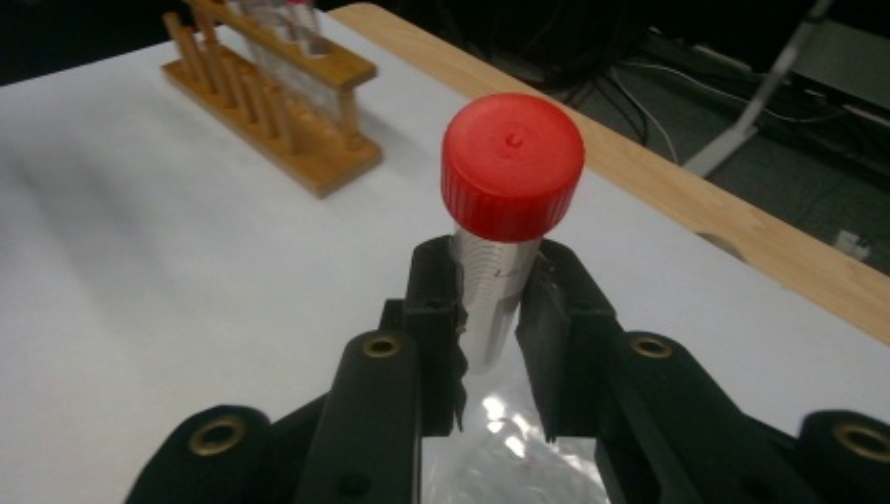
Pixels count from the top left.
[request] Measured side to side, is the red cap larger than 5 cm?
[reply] no
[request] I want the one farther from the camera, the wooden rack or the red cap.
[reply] It's the wooden rack.
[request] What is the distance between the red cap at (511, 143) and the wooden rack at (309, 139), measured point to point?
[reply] The distance is about 34.3 cm.
